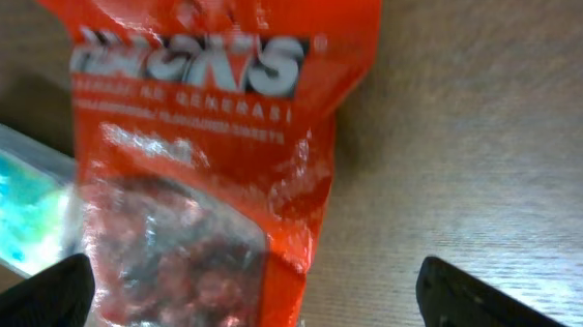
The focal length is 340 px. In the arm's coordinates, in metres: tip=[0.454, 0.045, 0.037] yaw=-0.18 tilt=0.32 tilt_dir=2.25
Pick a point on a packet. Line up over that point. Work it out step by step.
Packet: pixel (0, 177)
Spot straight below the gripper: (263, 251)
Offset right in the image ≈ -0.113 m
Offset up in the image ≈ 0.012 m
Image right, in the arm's axes = (cos(yaw), sin(yaw)) = (cos(-0.18), sin(-0.18)) = (0.984, -0.179)
Image up, in the arm's axes = (-sin(yaw), cos(yaw)) = (0.179, 0.984)
Move = offset right × image right + offset up × image up = -0.113 × (0.984, -0.179) + 0.012 × (0.179, 0.984) = (-0.109, 0.032) m
Goal = tip + move = (0.454, 0.045) + (-0.109, 0.032) = (0.345, 0.077) m
Length of the move = √((-0.109)² + 0.032²) = 0.114 m
Lined up before the move (within 0.02 m)? 0.114 ≥ 0.02, so no
